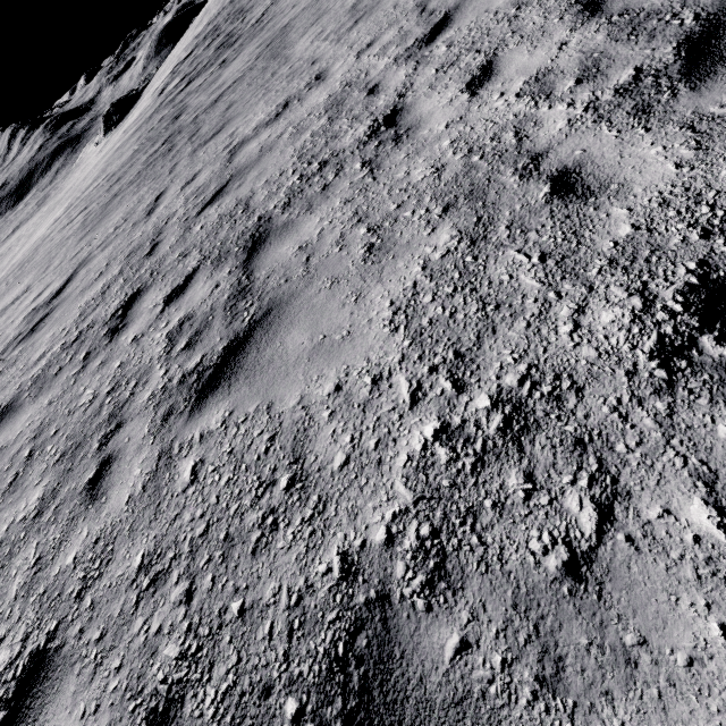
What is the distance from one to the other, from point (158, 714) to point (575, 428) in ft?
7.53

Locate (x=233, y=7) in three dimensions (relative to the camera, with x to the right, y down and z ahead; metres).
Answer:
(-10.64, -29.13, 29.73)

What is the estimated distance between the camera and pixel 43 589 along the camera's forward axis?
98.1 inches

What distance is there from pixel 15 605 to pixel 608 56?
610 cm

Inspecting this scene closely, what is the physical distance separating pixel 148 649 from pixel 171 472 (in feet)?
3.34

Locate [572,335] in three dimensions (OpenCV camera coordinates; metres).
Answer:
(1.04, -0.14, 1.81)

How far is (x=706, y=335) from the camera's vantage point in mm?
1541

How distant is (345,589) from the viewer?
162 centimetres

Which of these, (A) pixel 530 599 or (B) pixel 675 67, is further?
(B) pixel 675 67

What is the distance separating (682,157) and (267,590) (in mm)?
3271

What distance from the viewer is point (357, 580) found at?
1614mm

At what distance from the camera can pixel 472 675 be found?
1.27m

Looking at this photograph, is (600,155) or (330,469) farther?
(600,155)

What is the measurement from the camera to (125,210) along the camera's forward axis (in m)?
8.59

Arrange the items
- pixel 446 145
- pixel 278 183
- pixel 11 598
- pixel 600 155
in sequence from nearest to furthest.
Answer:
1. pixel 600 155
2. pixel 11 598
3. pixel 446 145
4. pixel 278 183

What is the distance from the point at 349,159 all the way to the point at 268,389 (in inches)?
123

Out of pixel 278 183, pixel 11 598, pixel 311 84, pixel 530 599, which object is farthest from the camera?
pixel 311 84

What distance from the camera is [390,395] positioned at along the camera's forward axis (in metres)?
2.10

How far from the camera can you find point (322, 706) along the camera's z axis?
4.64 feet

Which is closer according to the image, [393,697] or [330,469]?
[393,697]

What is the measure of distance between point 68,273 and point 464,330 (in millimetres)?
8825

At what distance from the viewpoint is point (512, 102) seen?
3.28 meters

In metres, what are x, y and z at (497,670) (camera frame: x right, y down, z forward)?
(0.46, 1.06, 1.25)
